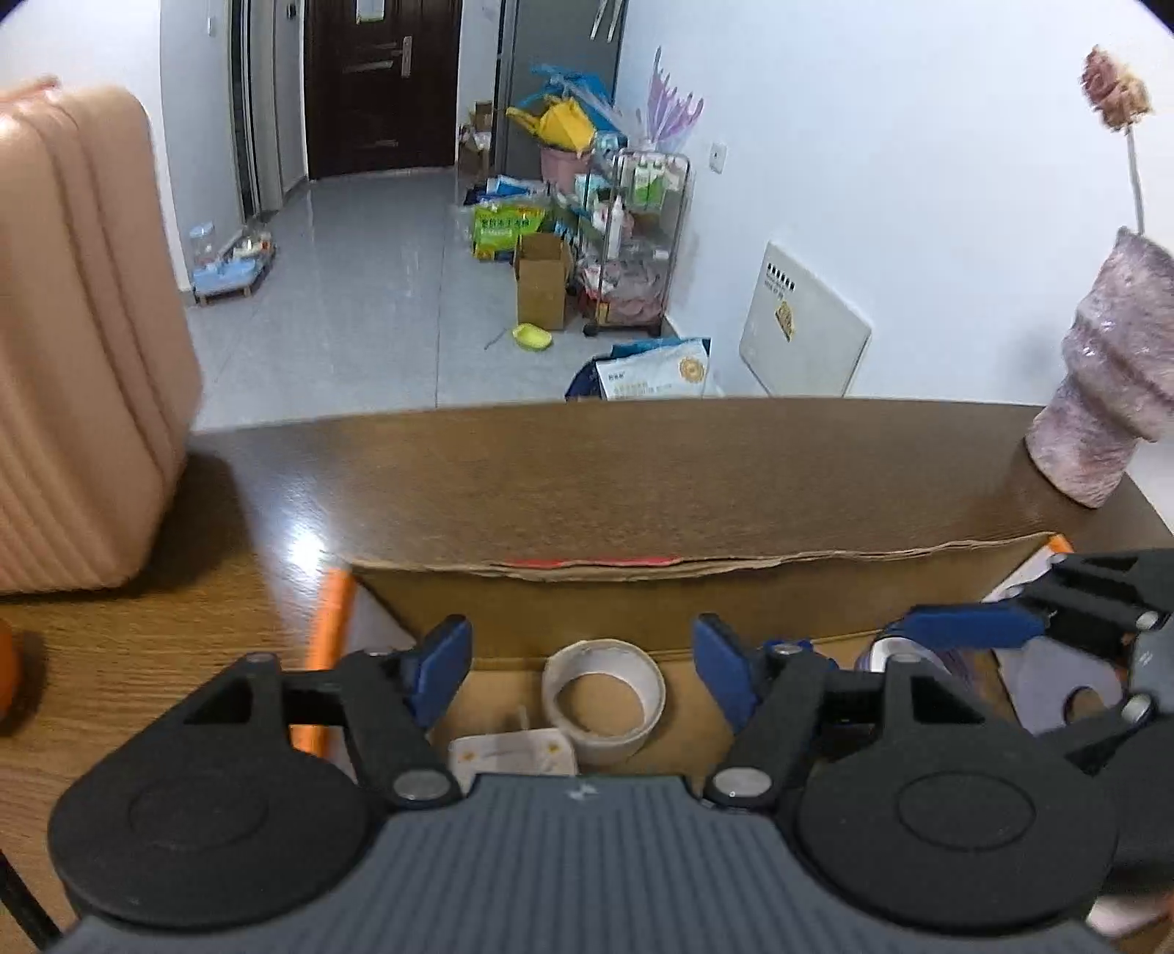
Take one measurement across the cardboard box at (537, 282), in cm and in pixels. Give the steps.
True size ≈ 17.1 cm
Edge pixels: (516, 282), (566, 282)
Size in the image = 566 − 516 = 50 px
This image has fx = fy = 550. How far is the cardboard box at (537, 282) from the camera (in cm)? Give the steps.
Depth = focal length × true size ÷ size in the image = 550 × 17.1 ÷ 50 = 188.1 cm
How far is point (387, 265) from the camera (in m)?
2.30
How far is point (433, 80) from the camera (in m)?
3.17
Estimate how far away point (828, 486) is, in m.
0.32
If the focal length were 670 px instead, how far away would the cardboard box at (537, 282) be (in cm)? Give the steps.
Depth = focal length × true size ÷ size in the image = 670 × 17.1 ÷ 50 = 229.1 cm
